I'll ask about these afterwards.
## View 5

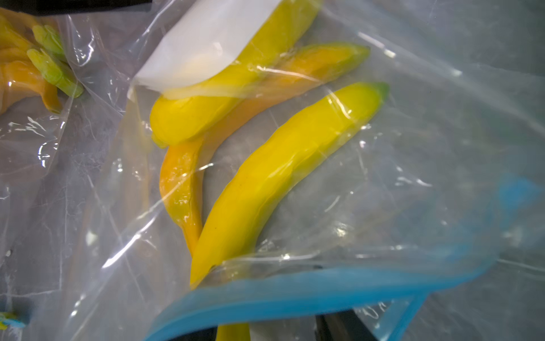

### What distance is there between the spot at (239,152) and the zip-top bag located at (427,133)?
0.137 meters.

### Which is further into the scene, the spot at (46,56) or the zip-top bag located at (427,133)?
The spot at (46,56).

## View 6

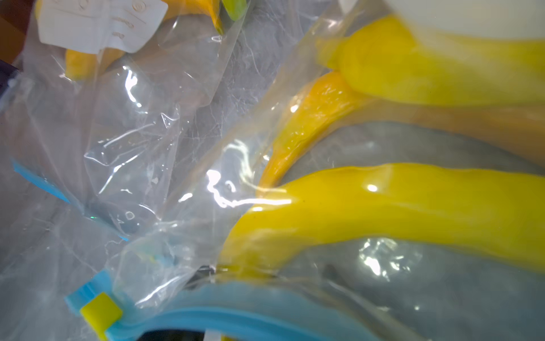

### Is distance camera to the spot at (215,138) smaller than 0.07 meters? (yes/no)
No.

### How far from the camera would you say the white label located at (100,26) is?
0.150 meters.

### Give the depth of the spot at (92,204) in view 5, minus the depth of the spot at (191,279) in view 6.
0.088 meters.

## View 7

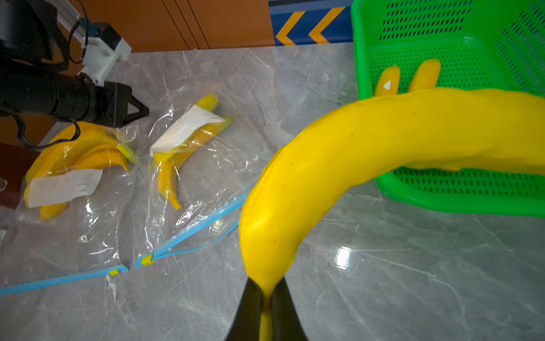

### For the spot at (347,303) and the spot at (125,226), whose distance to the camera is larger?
The spot at (125,226).

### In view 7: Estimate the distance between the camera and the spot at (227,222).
0.308 meters.

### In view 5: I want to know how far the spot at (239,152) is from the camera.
0.149 meters.

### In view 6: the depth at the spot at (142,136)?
0.169 meters.

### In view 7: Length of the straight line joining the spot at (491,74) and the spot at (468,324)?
0.355 meters.

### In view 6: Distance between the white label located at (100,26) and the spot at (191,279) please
0.191 meters.

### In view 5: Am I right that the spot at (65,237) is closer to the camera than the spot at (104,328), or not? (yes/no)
No.

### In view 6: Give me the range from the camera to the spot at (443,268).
0.090 meters.

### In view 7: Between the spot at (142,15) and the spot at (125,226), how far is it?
0.538 meters.

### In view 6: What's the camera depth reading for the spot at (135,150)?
0.168 meters.

